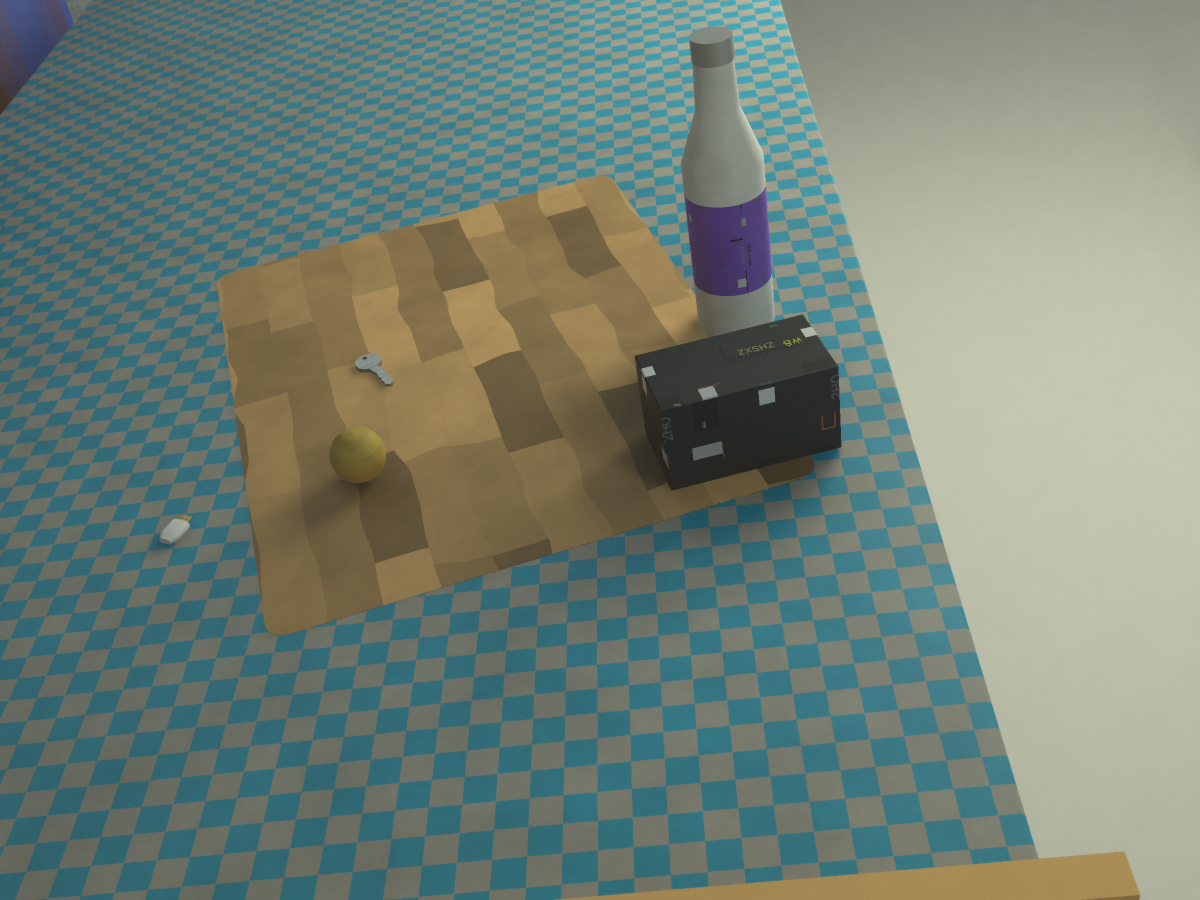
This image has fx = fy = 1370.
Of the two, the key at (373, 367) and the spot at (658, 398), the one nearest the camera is the spot at (658, 398).
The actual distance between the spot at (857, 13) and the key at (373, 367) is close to 253.6 centimetres.
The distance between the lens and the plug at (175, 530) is 95.2 centimetres.
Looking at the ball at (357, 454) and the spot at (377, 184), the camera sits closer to the ball at (357, 454).
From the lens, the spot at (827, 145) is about 277.1 centimetres away.
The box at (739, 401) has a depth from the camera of 89.1 centimetres.
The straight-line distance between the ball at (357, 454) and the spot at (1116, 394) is 142.1 centimetres.
